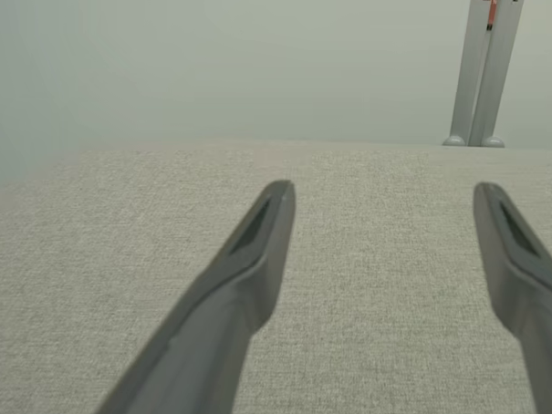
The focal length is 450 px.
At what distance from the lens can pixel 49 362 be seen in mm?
248

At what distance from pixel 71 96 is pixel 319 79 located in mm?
399

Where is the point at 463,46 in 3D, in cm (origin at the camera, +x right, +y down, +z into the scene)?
(28.0, -24.5, 62.1)

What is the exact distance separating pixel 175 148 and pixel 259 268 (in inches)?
14.70

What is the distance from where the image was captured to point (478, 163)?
377 millimetres

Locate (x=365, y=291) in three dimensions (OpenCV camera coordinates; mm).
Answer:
(52, 49, 258)

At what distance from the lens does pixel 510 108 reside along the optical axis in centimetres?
66.6

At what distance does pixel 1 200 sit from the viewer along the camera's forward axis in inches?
15.88

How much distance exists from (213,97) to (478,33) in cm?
42.8

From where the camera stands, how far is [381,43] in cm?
64.1

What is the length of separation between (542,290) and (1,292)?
308 millimetres

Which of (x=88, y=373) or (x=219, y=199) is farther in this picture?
(x=219, y=199)

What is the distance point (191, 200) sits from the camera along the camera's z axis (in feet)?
1.17

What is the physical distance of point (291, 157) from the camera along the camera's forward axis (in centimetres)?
40.7

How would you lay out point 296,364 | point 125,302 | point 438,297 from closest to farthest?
point 296,364, point 438,297, point 125,302

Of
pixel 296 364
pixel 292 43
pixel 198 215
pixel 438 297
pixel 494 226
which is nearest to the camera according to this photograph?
pixel 494 226

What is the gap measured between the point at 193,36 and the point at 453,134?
0.44 metres

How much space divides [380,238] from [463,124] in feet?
1.62

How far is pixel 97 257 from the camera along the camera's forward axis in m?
0.31

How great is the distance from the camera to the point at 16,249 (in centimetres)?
33.4

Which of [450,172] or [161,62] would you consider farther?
[161,62]

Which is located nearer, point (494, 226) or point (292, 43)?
point (494, 226)

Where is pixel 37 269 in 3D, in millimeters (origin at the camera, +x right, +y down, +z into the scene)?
(-145, 38, 311)
